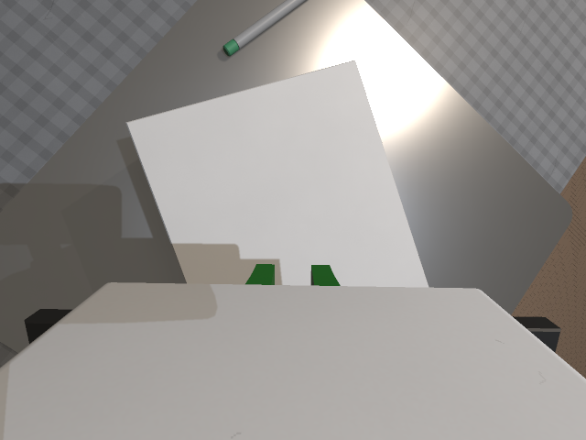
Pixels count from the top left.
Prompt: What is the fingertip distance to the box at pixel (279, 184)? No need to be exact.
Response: 11 cm

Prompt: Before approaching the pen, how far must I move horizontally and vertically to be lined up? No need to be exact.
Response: left: 3 cm / up: 14 cm

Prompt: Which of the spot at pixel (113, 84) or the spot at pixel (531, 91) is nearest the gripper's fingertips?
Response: the spot at pixel (113, 84)

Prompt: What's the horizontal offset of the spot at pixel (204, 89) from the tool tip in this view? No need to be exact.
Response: left: 8 cm

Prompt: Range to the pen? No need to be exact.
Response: 29 cm

